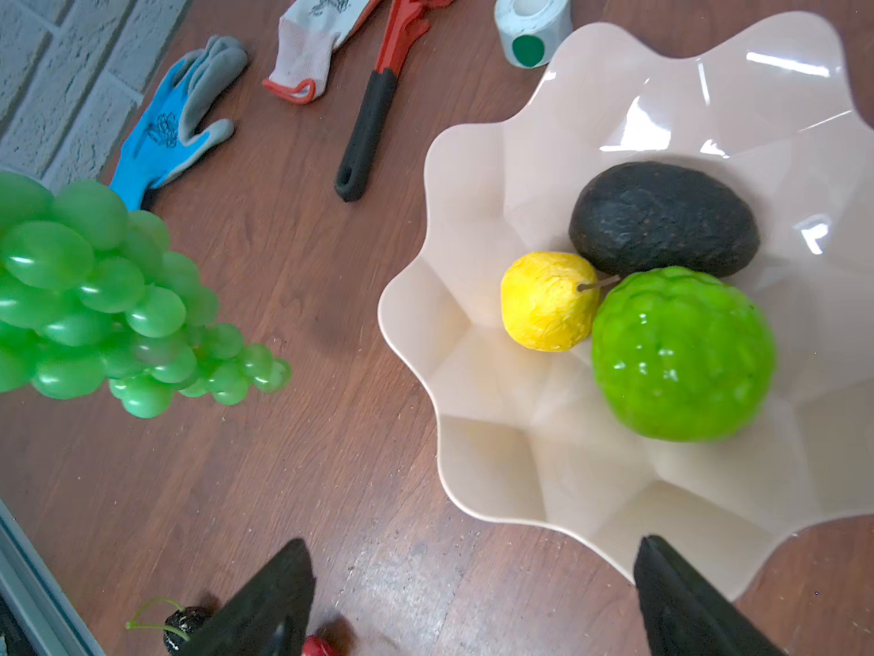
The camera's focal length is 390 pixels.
To slide the bumpy green ball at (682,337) toward the small yellow fruit at (547,308), which way do I push it, left or right, from the camera's view?
[a] left [b] right
-> [a]
If you nudge a selection box from the small yellow fruit at (547,308) to the bumpy green ball on this image using arrow keys, do you press left or right?
[a] right [b] left
-> [a]
Seen through the front of a slide of this image, which side holds the blackish avocado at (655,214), left or right?
[a] left [b] right
-> [b]
If the image is revealed gradually from the bottom up, which of the bumpy green ball or the blackish avocado appears first?
[a] the bumpy green ball [b] the blackish avocado
-> [a]
Using clock directions with 12 straight ahead, is the blackish avocado nearer 9 o'clock or 3 o'clock for someone behind the camera facing the same way?
[a] 3 o'clock [b] 9 o'clock
-> [a]
